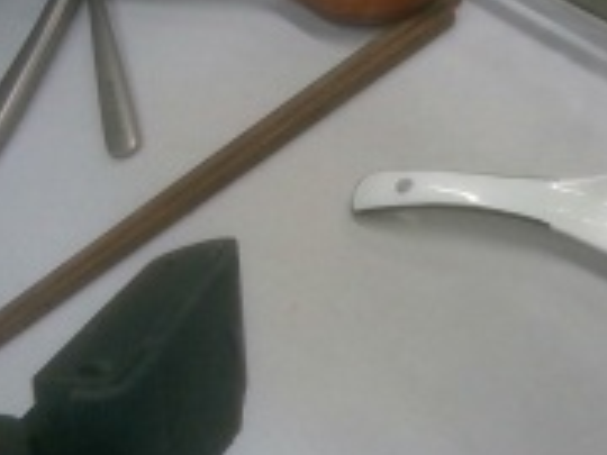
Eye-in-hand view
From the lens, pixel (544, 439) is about nineteen centimetres away.
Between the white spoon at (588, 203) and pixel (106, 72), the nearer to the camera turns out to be the white spoon at (588, 203).
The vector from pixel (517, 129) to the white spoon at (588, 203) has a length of five centimetres.
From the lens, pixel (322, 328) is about twenty-three centimetres away.
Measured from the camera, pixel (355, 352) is twenty-two centimetres away.
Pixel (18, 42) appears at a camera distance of thirty-four centimetres.
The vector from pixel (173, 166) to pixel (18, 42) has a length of eleven centimetres.
